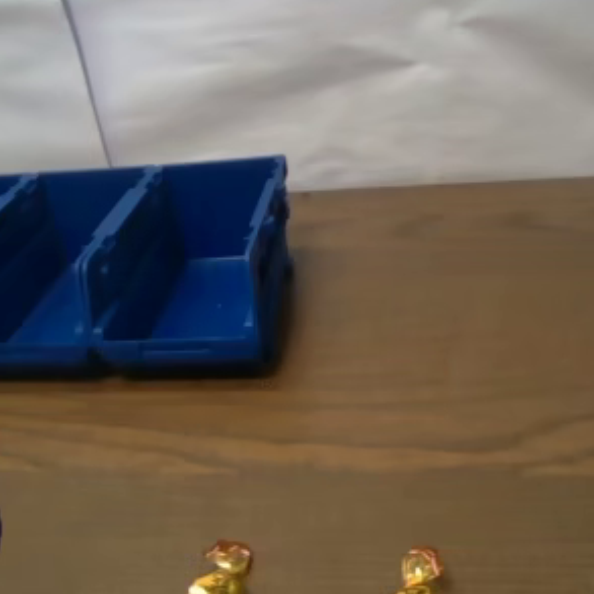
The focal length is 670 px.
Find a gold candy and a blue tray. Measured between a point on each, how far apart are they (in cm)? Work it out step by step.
Gold candy: at (217, 592), depth ≈ 26.2 cm
Blue tray: at (118, 266), depth ≈ 40.2 cm
Gap in the image plane ≈ 15.4 cm
Depth gap = 40.2 - 26.2 = 14.0 cm
Straight-line distance = sqrt(gap in the image plane^2 + depth gap^2) = sqrt(15.4^2 + 14.0^2) = 20.8 cm
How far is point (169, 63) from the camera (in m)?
0.568
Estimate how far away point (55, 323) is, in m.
0.459
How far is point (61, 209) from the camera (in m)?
0.512
